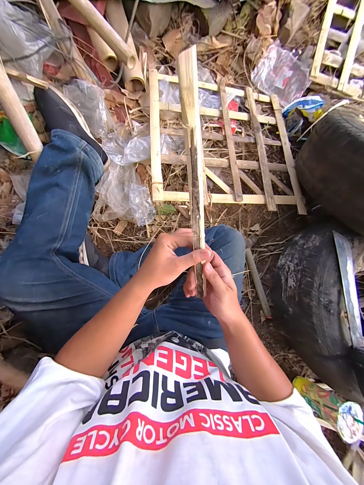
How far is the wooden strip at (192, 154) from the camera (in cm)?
23.6
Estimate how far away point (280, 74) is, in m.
0.647
